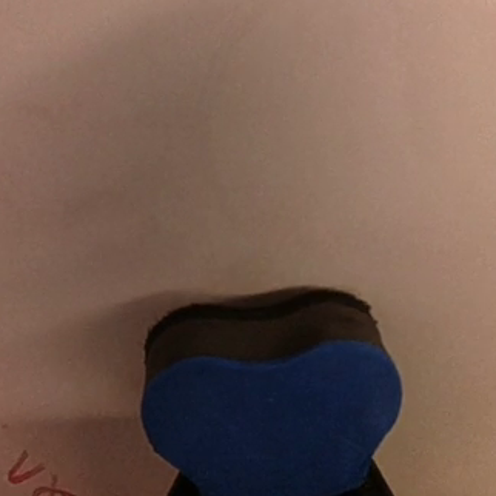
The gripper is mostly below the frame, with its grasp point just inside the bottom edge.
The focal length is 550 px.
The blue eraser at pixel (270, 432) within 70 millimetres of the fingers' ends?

yes

